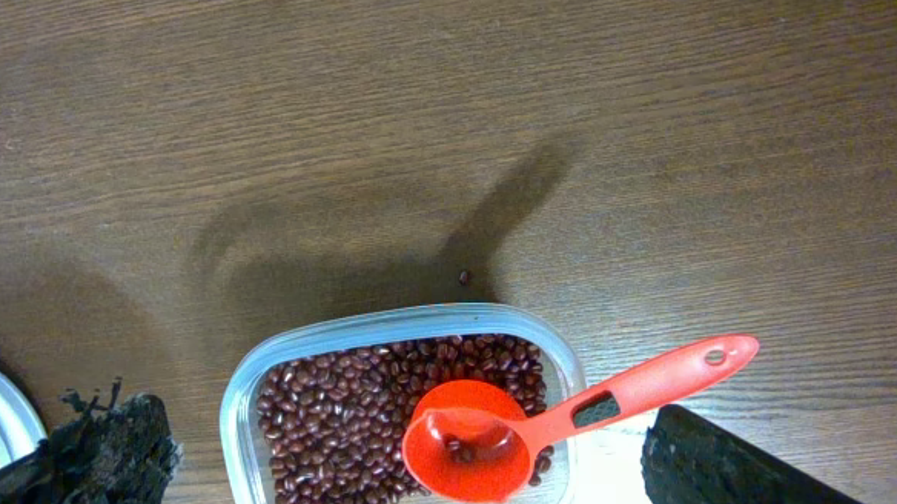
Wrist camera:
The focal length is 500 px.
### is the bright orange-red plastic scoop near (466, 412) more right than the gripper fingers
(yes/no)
Yes.

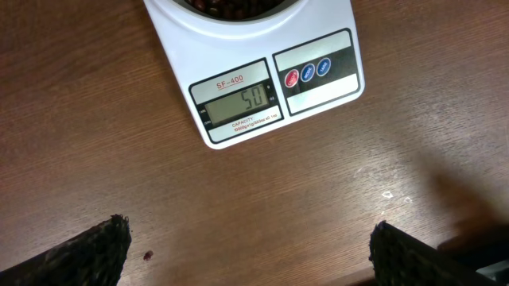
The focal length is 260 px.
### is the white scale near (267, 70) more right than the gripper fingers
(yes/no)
Yes.

